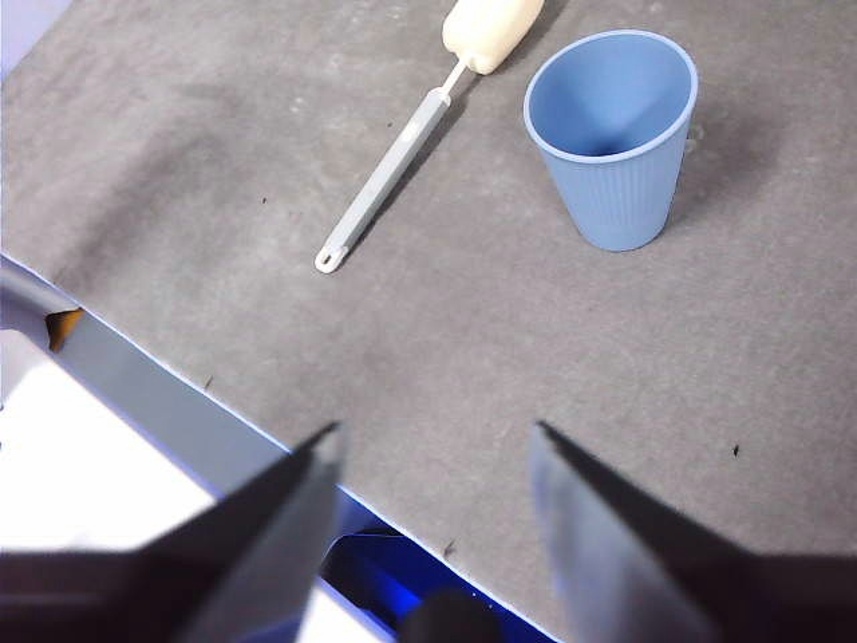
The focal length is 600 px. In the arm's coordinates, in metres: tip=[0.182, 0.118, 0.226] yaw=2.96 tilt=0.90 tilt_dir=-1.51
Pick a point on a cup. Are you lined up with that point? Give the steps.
Cup: pixel (608, 106)
Going straight down, the gripper lands at: (554, 560)
Gap right in the picture ≈ 0.060 m
Gap up in the picture ≈ 0.234 m
Picture right, in the arm's axes = (cos(yaw), sin(yaw)) = (cos(2.96), sin(2.96)) = (-0.984, 0.181)
Picture up, in the arm's axes = (-sin(yaw), cos(yaw)) = (-0.181, -0.984)
Move = gap right × picture right + gap up × picture up = 0.060 × (-0.984, 0.181) + 0.234 × (-0.181, -0.984) = (-0.101, -0.219) m
New position = tip + move = (0.182, 0.118) + (-0.101, -0.219) = (0.081, -0.101) m
Length of the move = √((-0.101)² + (-0.219)²) = 0.241 m
Lined up (within 0.02 m)? 0.241 ≥ 0.02, so no
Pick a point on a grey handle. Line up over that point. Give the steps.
Grey handle: pixel (433, 107)
Going straight down, the gripper lands at: (554, 560)
Gap right in the picture ≈ -0.060 m
Gap up in the picture ≈ 0.316 m
Picture right, in the arm's axes = (cos(yaw), sin(yaw)) = (cos(2.96), sin(2.96)) = (-0.984, 0.181)
Picture up, in the arm's axes = (-sin(yaw), cos(yaw)) = (-0.181, -0.984)
Move = gap right × picture right + gap up × picture up = -0.060 × (-0.984, 0.181) + 0.316 × (-0.181, -0.984) = (0.002, -0.322) m
New position = tip + move = (0.182, 0.118) + (0.002, -0.322) = (0.184, -0.204) m
Length of the move = √(0.002² + (-0.322)²) = 0.322 m
Lined up to begin with (within 0.02 m)? 0.322 ≥ 0.02, so no
